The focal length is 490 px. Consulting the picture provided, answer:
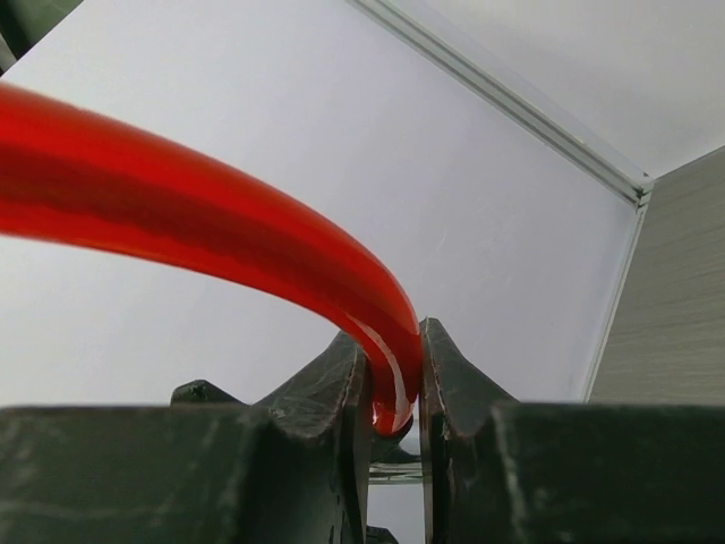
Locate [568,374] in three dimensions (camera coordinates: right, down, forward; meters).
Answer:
(0.351, 0.175, 0.805)

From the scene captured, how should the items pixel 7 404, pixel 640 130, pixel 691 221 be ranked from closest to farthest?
1. pixel 7 404
2. pixel 691 221
3. pixel 640 130

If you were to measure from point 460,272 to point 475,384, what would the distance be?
0.718 meters

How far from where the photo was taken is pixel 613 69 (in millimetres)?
741

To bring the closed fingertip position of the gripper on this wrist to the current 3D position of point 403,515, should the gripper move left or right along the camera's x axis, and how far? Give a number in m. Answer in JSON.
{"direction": "right", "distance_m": 0.049}

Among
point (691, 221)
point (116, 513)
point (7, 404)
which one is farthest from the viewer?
point (691, 221)

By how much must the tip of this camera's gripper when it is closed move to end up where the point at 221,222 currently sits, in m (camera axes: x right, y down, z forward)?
(-0.028, -0.023, -0.088)

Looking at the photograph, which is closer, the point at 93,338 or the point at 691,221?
the point at 93,338

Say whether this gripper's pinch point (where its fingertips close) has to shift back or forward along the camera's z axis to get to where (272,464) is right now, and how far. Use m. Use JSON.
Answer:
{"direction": "back", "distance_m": 0.107}

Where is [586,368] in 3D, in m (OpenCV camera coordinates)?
(0.379, 0.164, 0.796)

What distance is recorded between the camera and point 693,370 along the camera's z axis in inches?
22.11

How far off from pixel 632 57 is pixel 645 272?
1.093 feet

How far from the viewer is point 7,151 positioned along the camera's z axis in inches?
1.93

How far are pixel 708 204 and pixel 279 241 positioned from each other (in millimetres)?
827

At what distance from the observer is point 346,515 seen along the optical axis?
0.074 meters

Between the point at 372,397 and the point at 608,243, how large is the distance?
90.9cm

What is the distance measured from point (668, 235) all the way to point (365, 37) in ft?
1.978

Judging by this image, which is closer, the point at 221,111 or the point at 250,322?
the point at 250,322

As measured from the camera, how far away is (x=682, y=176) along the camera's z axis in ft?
2.582

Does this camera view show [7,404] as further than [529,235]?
No

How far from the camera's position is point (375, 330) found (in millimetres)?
92

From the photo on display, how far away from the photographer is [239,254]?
0.065 m

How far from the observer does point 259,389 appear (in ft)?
2.206

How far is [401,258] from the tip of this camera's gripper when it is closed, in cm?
62.6

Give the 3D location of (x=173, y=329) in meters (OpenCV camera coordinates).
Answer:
(-0.243, 0.075, 0.660)

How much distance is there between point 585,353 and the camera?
824 millimetres

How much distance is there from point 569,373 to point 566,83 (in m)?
0.496
